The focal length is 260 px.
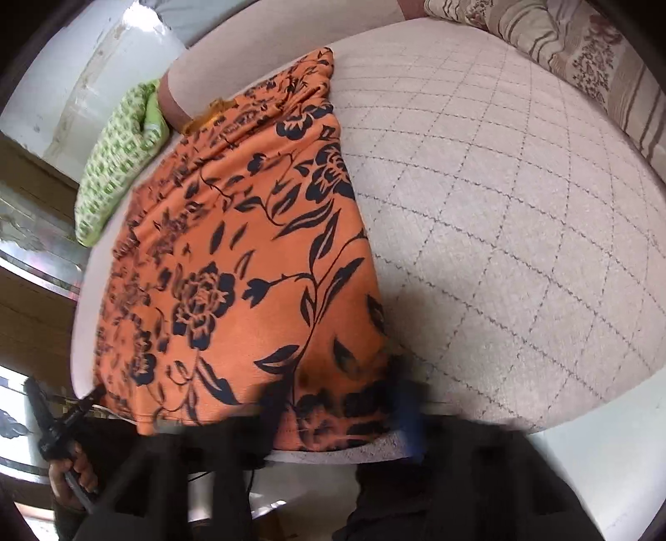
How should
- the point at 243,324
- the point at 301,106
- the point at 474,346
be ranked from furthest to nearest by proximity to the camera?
the point at 301,106 > the point at 243,324 > the point at 474,346

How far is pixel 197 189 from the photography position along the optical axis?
24.4cm

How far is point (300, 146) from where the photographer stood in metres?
0.197

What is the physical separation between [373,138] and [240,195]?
12.7 cm

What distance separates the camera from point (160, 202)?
0.892 feet

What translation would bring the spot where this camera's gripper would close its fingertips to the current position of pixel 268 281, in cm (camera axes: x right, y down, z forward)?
(-4.3, -4.2, 2.6)

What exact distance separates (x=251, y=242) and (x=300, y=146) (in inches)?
3.86

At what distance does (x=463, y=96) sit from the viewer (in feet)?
0.511

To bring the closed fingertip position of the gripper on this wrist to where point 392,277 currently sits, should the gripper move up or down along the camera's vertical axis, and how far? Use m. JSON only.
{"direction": "up", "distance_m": 0.044}

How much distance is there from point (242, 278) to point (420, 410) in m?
0.138

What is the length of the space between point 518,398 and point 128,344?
35.8 cm

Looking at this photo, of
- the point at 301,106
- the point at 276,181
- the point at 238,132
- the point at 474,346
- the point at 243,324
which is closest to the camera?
the point at 474,346

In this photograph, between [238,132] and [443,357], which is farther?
[238,132]

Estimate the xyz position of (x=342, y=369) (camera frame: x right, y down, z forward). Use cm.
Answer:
(0.3, 3.6, 11.6)

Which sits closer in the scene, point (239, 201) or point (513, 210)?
point (513, 210)

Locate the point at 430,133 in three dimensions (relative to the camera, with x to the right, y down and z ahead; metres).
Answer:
(0.069, -0.116, 0.154)

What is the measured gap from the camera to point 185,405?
16.0 centimetres

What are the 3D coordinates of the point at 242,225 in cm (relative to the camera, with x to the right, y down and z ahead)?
(-7.5, -5.2, 19.1)

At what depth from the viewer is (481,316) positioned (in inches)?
4.17

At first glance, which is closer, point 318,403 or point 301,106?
point 318,403

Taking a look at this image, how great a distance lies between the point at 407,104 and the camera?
0.177m

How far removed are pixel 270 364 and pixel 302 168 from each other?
143 mm

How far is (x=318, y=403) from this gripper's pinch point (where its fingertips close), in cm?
2.4

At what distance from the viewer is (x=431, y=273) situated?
4.85 inches

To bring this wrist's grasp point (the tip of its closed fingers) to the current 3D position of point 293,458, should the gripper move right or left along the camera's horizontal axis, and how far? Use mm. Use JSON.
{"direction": "left", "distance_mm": 24}

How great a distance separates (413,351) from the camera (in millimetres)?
115

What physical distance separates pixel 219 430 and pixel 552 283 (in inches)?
6.12
